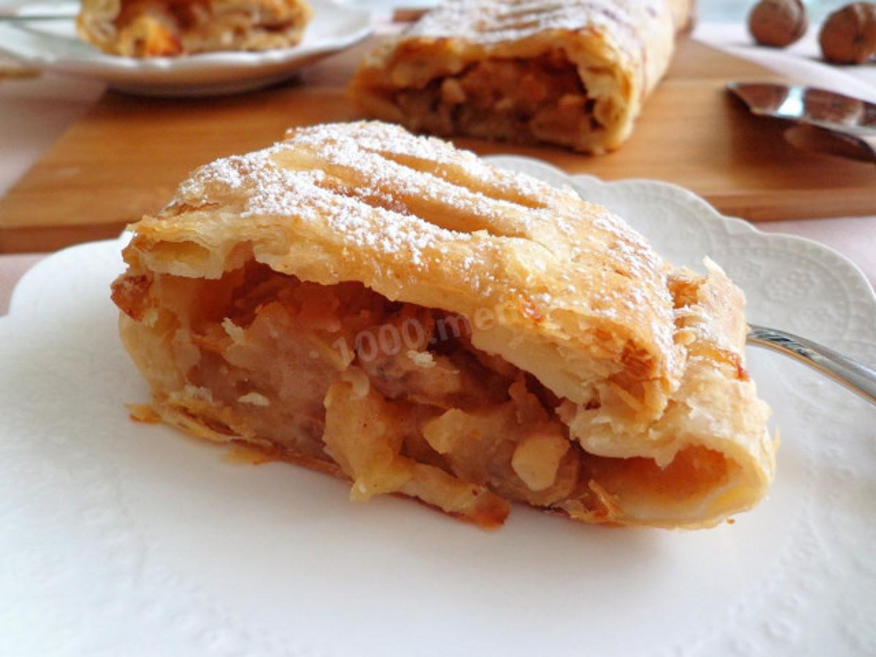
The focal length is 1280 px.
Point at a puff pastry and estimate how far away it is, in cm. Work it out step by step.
Location: (441, 336)
Opposite edges: (129, 248), (764, 423)
Apparent size = √((764 − 129)² + (423 − 248)²) = 659 px
Real size ≈ 11.3 cm
Distance from the camera = focal length × real size / apparent size = 1280 × 11.3 / 659 = 21.9 cm
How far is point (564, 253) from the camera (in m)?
0.217
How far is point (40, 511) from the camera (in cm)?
20.9
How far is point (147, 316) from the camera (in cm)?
23.1
